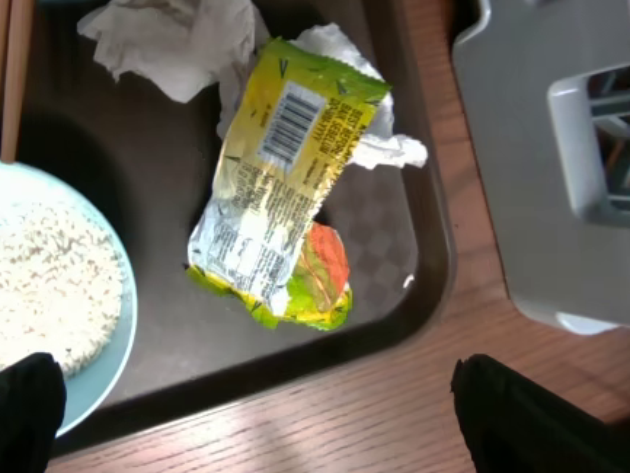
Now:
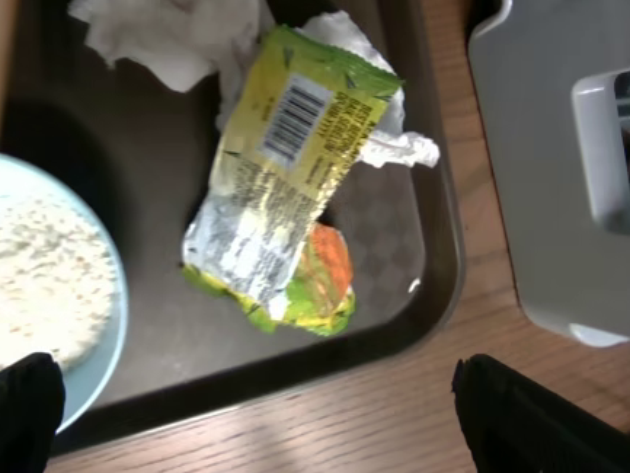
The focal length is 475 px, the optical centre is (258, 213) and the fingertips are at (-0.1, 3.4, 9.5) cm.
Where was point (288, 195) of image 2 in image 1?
[287, 195]
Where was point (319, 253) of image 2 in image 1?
[317, 251]
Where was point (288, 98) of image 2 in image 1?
[284, 105]
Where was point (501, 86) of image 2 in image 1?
[483, 90]
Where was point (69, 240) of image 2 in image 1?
[79, 245]
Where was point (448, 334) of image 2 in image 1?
[443, 326]
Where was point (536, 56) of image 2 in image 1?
[514, 61]
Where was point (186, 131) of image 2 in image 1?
[189, 139]
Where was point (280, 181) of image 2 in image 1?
[278, 182]
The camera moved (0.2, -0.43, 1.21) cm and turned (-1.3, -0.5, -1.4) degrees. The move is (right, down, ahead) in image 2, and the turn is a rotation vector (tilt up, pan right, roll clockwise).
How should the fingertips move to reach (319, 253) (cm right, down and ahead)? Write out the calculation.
Match in image 1: (317, 251)
Lens distortion: small
Without the rotation = (317, 251) rotated by (1.3, 0.5, 1.4) degrees = (320, 242)
Shift in y = 242 - 253 = -11 px
Pixels from centre = 242 - 213 = 29 px
Depth = (focal length × move down - pixels from centre × move ahead) / shift = (475 × (-0.43) - 29 × 1.21) / (-11) = (-204.25 - 35.09) / (-11) = -239.34 / (-11) = 21.8 cm
Right of the camera = (x - centre x) × depth / focal length = (319 - 258) × 21.8 / 475 = 2.8 cm
Down from the camera = (y - centre y) × depth / focal length = (253 - 213) × 21.8 / 475 = 1.8 cm
Offset = (right, down, depth) - fingertips = (2.8, 1.8, 21.8) - (-0.1, 3.4, 9.5) = (2.9, -1.6, 12.3) cm
Between the fingers? no
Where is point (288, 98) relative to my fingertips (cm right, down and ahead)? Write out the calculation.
Match in image 1: (284, 105)
Lens distortion: small
Without the rotation = (284, 105) rotated by (1.3, 0.5, 1.4) degrees = (291, 94)
Shift in y = 94 - 98 = -4 px, too small to triangulate
Depth ≈ 17.4 cm
Right of the camera = (x - centre x) × depth / focal length = (288 - 258) × 17.4 / 475 = 1.1 cm
Down from the camera = (y - centre y) × depth / focal length = (98 - 213) × 17.4 / 475 = -4.2 cm
Offset = (right, down, depth) - fingertips = (1.1, -4.2, 17.4) - (-0.1, 3.4, 9.5) = (1.2, -7.6, 7.9) cm
Between the fingers? no
